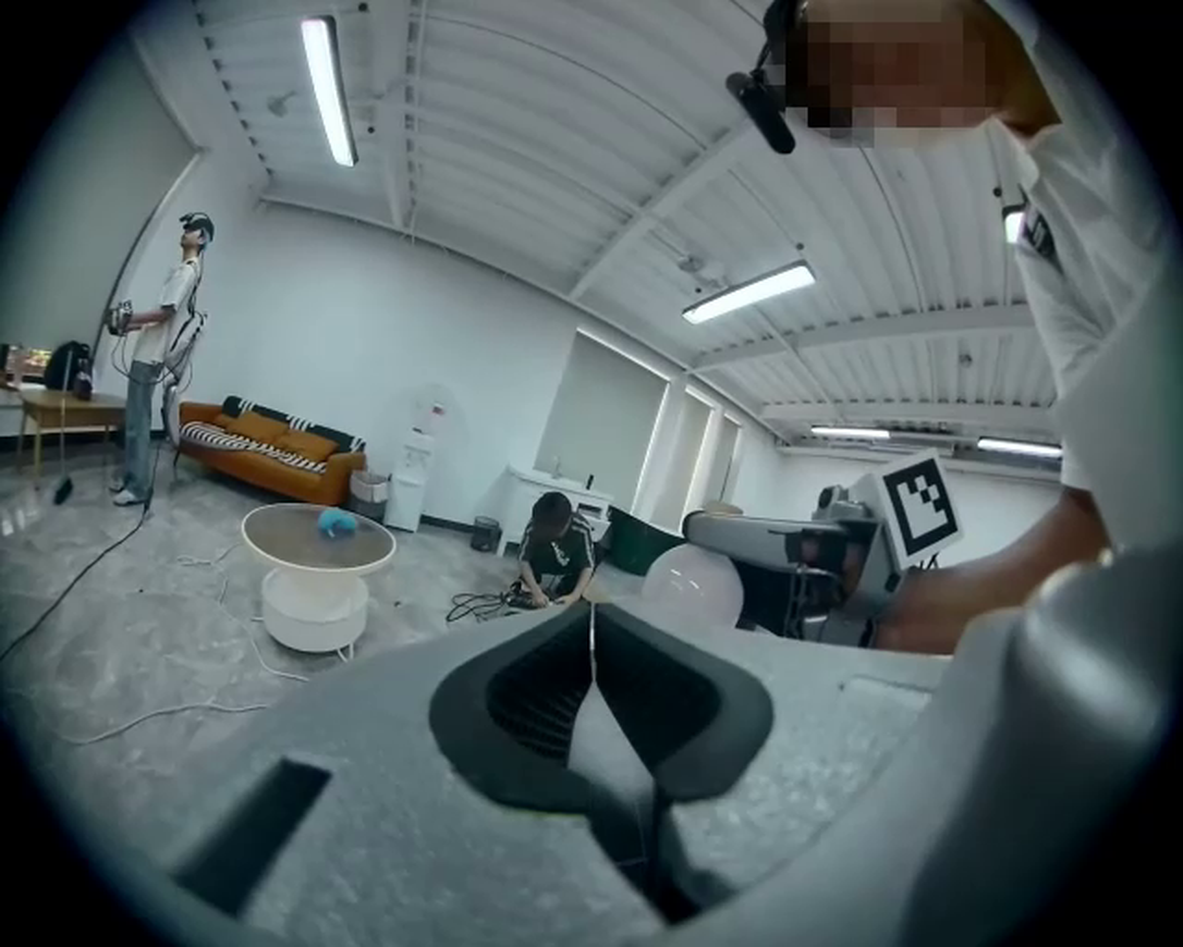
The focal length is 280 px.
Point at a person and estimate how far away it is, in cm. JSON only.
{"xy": [553, 546], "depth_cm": 179.7}
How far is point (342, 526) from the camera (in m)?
0.927
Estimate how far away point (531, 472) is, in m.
2.816
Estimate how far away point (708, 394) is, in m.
4.173
